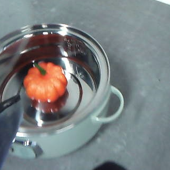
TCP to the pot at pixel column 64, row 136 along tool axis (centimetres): 19.0
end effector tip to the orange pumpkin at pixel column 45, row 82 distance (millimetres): 334
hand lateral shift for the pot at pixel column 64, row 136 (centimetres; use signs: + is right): -6.4
